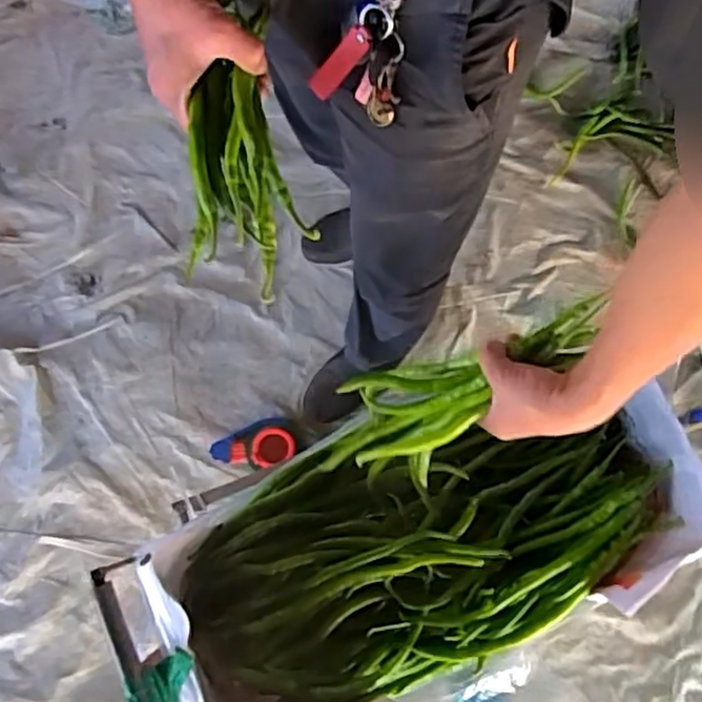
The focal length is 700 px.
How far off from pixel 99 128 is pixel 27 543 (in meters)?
0.785

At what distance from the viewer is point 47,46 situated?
140.0 cm

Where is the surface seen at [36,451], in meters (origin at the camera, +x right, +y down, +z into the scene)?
(-0.560, 0.180, 1.247)

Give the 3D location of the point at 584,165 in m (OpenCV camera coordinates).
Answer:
(0.443, -0.350, 1.333)

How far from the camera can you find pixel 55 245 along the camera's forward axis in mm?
1330

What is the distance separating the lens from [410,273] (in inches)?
33.51

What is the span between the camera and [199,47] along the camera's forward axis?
1.789ft

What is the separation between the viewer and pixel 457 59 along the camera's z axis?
0.558 metres

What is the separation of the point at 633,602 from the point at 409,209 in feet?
1.472

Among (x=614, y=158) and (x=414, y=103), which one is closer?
(x=414, y=103)

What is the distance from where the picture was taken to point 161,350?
129.7 centimetres

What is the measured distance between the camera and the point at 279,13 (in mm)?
611

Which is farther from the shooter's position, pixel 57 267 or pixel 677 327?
pixel 57 267

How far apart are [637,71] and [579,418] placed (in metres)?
1.038

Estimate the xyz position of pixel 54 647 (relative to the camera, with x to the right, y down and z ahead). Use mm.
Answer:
(-501, 502, 1168)

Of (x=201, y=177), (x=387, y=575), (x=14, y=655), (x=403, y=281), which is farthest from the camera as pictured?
(x=14, y=655)

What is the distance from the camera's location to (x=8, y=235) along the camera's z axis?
1.328 m

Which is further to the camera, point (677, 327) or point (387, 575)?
point (387, 575)

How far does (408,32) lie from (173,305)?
859 millimetres

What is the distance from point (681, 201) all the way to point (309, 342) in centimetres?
90.0

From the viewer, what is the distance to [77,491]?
1235mm

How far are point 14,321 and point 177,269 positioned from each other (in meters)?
0.316

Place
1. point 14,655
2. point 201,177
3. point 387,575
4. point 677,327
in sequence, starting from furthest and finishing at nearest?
1. point 14,655
2. point 387,575
3. point 201,177
4. point 677,327
